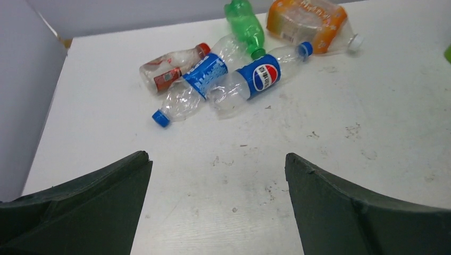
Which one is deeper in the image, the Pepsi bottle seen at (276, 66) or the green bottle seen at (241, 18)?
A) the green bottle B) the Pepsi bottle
A
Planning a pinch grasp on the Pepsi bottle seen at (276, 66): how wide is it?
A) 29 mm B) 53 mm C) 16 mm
B
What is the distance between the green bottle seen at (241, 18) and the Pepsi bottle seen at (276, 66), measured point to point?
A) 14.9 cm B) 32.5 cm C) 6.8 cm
A
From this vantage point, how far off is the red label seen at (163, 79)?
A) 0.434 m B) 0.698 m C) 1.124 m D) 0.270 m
A
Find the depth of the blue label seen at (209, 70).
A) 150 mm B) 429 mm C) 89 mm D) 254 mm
B
